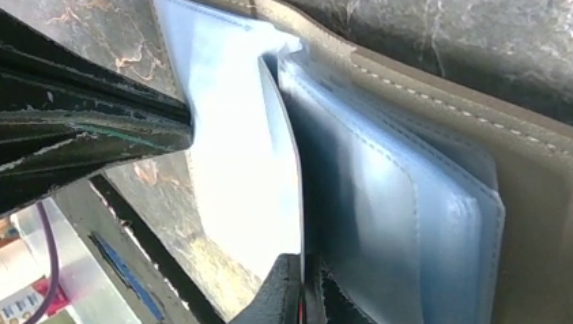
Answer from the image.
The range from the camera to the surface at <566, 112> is 9.2 centimetres.
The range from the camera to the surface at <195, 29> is 17.4 centimetres.
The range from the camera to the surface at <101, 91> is 17.8 centimetres.
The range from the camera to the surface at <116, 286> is 46.3 centimetres.
